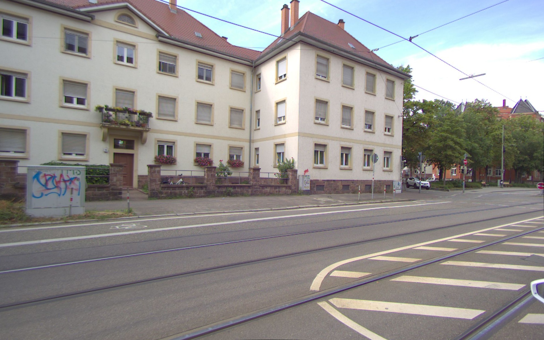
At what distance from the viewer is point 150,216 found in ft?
29.8

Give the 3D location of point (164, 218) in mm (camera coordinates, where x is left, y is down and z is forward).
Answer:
(3399, 1389, 8678)

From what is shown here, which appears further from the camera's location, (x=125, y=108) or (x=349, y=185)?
(x=349, y=185)

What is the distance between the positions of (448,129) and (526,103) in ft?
156

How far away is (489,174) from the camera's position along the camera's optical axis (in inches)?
2765

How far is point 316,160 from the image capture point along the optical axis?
20.3 meters

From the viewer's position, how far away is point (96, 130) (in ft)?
56.7

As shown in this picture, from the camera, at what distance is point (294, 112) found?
18.8 m

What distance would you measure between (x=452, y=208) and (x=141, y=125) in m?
18.2

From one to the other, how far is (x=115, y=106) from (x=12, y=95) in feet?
16.4

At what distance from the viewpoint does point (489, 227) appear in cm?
853

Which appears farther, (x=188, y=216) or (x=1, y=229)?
(x=188, y=216)

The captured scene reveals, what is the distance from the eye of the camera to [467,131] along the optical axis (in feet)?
157

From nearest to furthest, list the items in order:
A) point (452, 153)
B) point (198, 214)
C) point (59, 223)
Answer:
point (59, 223) → point (198, 214) → point (452, 153)

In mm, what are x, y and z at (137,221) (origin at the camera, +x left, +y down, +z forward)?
(3970, 1379, 8131)

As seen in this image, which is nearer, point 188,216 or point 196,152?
point 188,216

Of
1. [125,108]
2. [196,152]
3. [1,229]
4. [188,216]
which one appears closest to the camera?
[1,229]

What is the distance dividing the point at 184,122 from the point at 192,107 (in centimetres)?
126

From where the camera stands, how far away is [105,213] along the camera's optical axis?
29.5ft

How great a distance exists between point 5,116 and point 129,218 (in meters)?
12.5

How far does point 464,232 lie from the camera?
7.63m

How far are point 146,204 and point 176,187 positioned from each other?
9.63 ft

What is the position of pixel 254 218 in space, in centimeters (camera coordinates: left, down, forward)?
(64, 143, 890)
